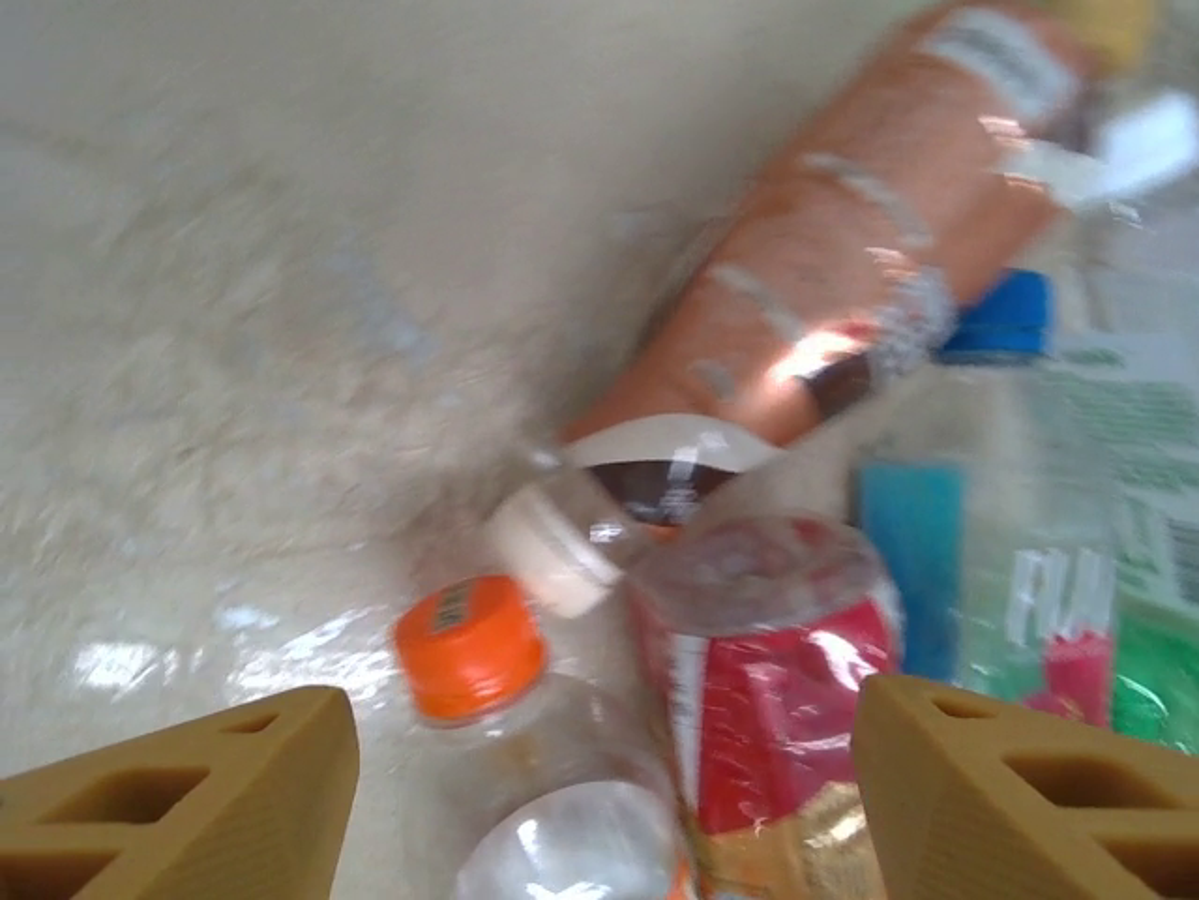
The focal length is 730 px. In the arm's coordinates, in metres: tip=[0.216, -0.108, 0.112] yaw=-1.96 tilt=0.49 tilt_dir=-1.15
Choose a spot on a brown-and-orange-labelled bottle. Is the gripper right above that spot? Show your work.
Brown-and-orange-labelled bottle: pixel (896, 207)
Spot straight below the gripper: (489, 575)
Gap right in the picture ≈ 0.078 m
Gap up in the picture ≈ 0.078 m
Picture right, in the arm's axes = (cos(yaw), sin(yaw)) = (cos(-1.96), sin(-1.96)) = (-0.379, -0.925)
Picture up, in the arm's axes = (-sin(yaw), cos(yaw)) = (0.925, -0.379)
Move = gap right × picture right + gap up × picture up = 0.078 × (-0.379, -0.925) + 0.078 × (0.925, -0.379) = (0.043, -0.102) m
Target = tip + move = (0.216, -0.108) + (0.043, -0.102) = (0.259, -0.210) m
Distance to move = √(0.043² + (-0.102)²) = 0.111 m
Lined up (within 0.02 m)? 0.111 ≥ 0.02, so no
